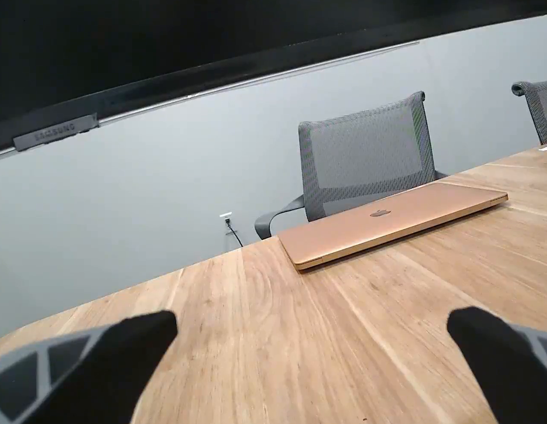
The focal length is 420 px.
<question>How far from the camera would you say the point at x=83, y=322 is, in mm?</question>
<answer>581 millimeters</answer>
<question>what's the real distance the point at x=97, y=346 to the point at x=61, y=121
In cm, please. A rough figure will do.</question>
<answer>19 centimeters</answer>
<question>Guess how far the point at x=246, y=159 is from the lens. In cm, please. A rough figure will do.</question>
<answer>250 centimeters</answer>
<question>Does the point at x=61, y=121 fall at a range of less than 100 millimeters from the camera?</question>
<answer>no</answer>
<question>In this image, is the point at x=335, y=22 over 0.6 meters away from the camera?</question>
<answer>no</answer>
